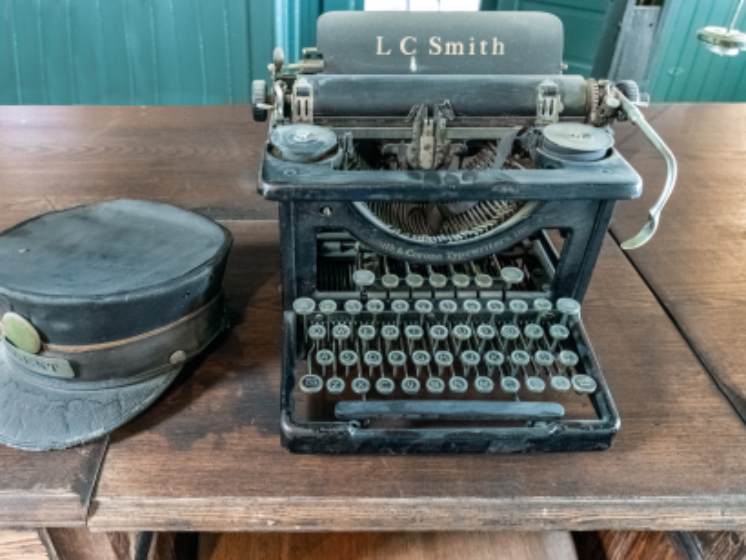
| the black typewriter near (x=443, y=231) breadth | 37.4 cm |
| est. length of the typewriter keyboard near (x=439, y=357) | 23.6 cm |
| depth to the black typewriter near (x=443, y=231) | 86.3 cm |
